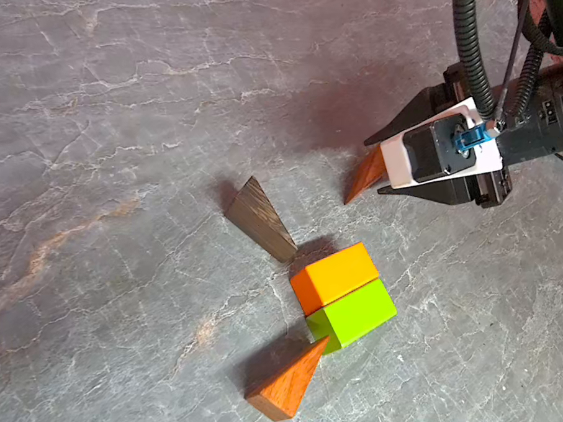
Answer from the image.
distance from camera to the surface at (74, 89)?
Measured from the camera, the surface at (74, 89) is 12.8 inches away.
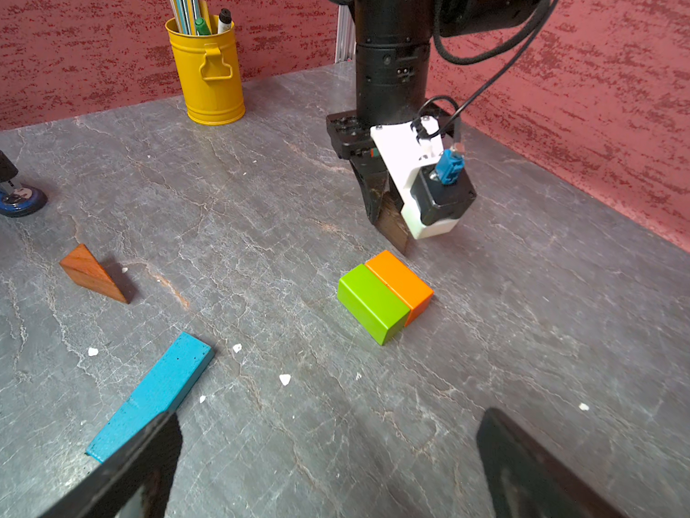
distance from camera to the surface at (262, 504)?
Measured from the camera, the surface at (262, 504) is 7.8 inches away.
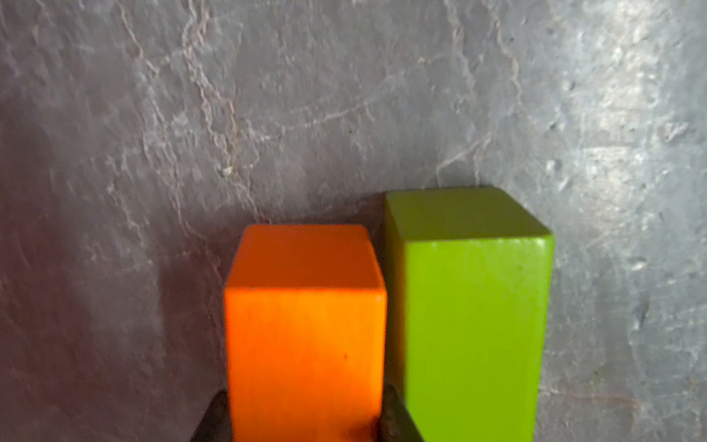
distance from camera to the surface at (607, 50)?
Measured from the camera, the surface at (607, 50) is 4.0 inches away.
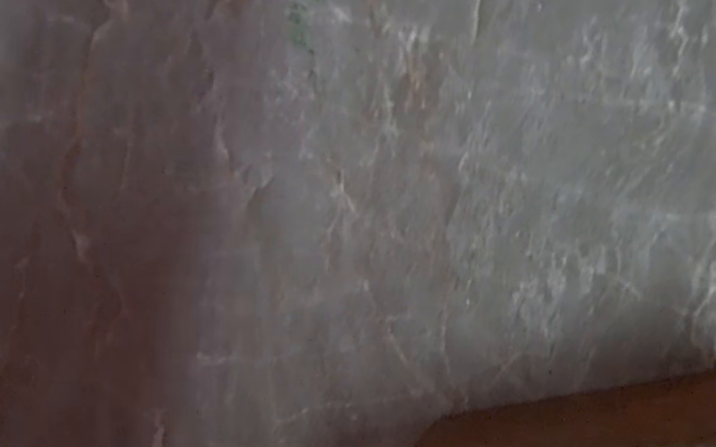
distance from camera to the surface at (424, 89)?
Measured from the camera, the surface at (424, 89) is 4.5 inches away.
